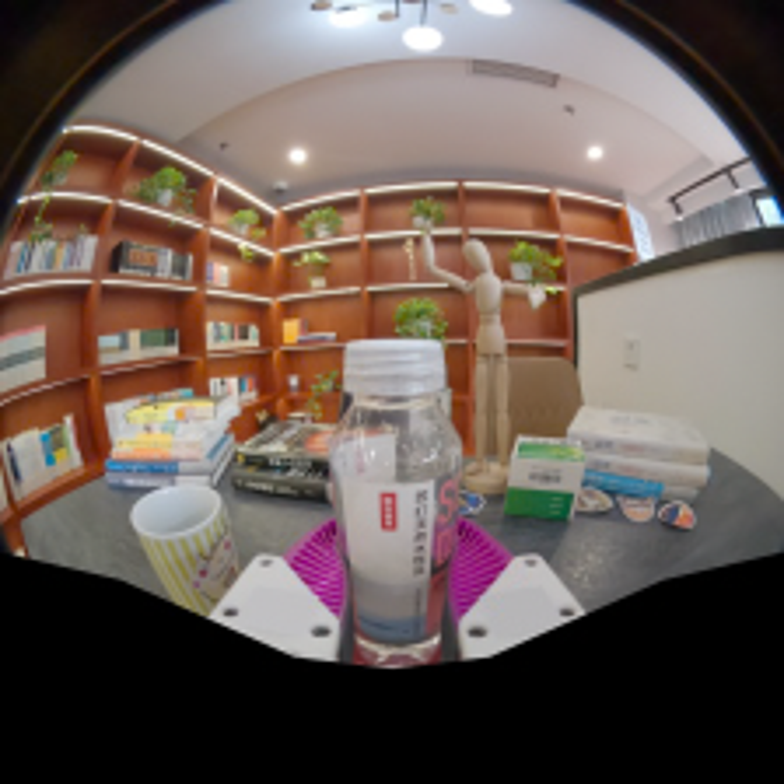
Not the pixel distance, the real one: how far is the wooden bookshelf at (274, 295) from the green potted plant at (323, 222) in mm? 742
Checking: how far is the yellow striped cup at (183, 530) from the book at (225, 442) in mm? 321
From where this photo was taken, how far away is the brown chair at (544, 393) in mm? 929
